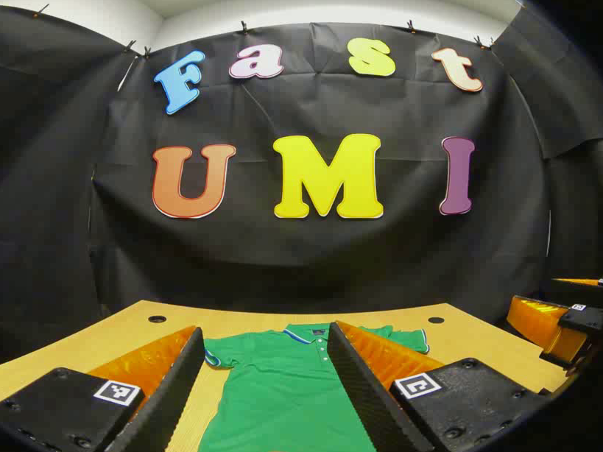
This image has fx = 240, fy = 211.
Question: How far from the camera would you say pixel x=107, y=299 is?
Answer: Around 70.2 cm

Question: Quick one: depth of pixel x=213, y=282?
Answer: Around 77.4 cm

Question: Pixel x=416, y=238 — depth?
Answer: Around 79.5 cm

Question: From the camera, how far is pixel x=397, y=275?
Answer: Around 81.3 cm

